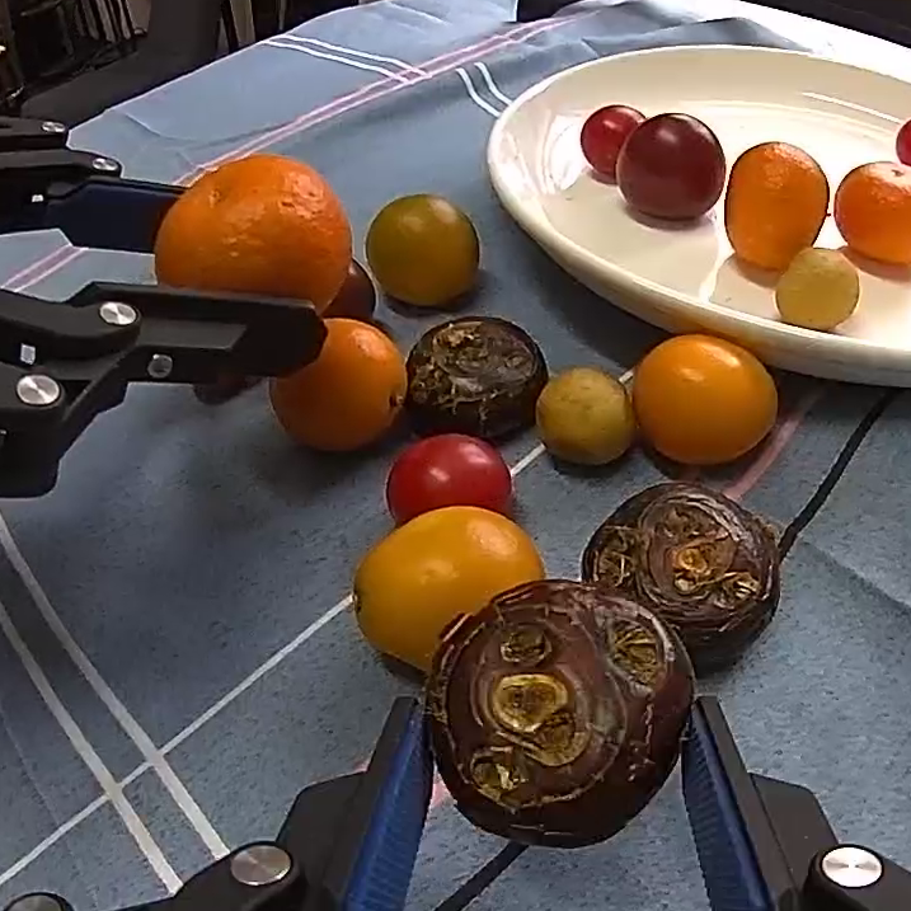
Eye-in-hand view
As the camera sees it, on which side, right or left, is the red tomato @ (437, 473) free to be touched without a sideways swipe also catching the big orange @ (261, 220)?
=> right
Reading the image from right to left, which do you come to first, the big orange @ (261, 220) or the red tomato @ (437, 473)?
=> the red tomato
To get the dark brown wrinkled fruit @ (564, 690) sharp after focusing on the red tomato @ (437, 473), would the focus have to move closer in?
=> yes
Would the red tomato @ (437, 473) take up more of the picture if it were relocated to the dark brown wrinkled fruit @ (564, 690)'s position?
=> yes
